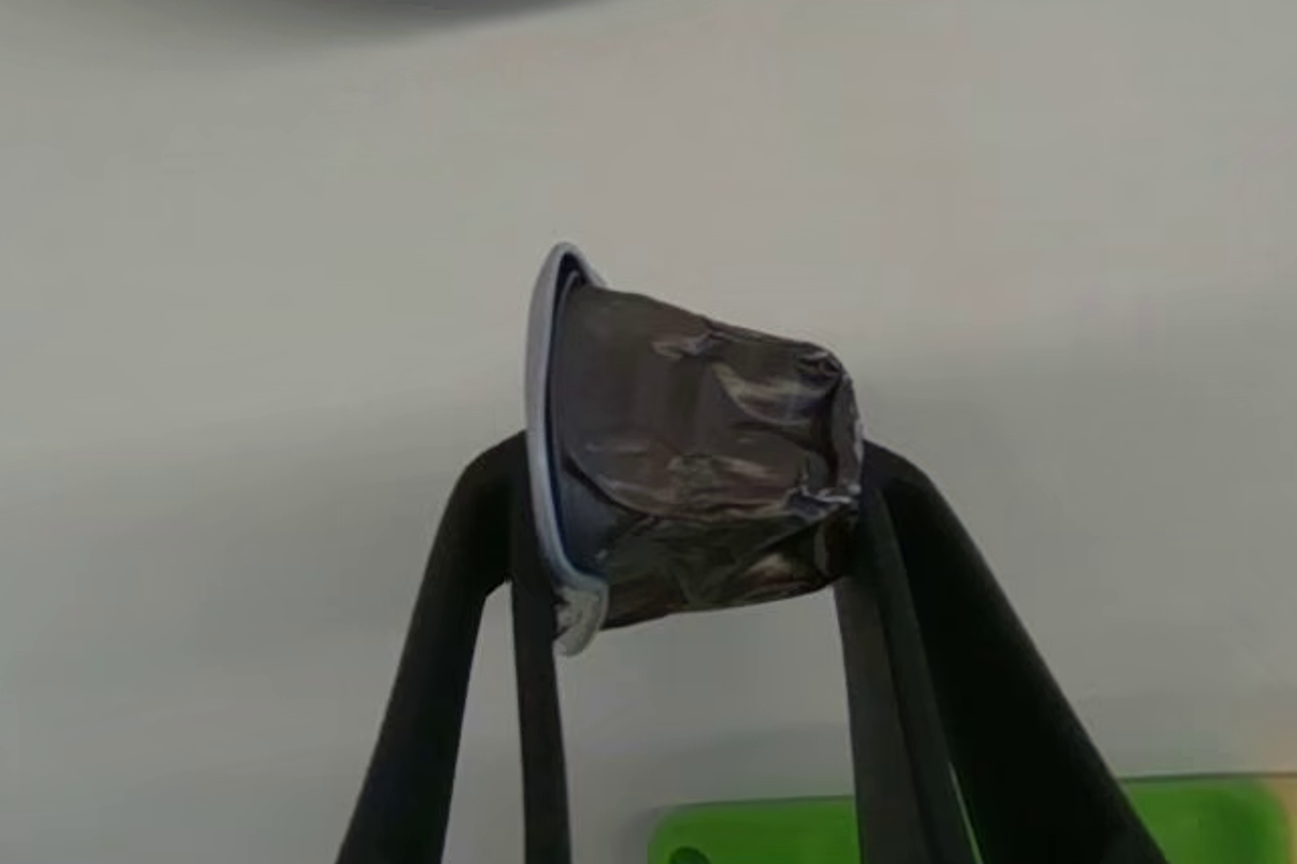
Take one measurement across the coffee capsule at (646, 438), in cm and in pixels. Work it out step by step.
Real size ≈ 2.8 cm
Edge pixels: (527, 457), (857, 405)
Size in the image = √((857 - 527)² + (457 - 405)²) = 334 px
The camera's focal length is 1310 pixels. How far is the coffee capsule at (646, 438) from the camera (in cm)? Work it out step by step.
Distance = focal length · real size / size in the image = 1310 · 2.8 / 334 = 11.0 cm
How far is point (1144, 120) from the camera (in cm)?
15.9
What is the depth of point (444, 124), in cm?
17.3
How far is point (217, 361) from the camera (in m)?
0.183
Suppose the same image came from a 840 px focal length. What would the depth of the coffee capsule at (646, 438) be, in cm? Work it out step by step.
Distance = focal length · real size / size in the image = 840 · 2.8 / 334 = 7.0 cm
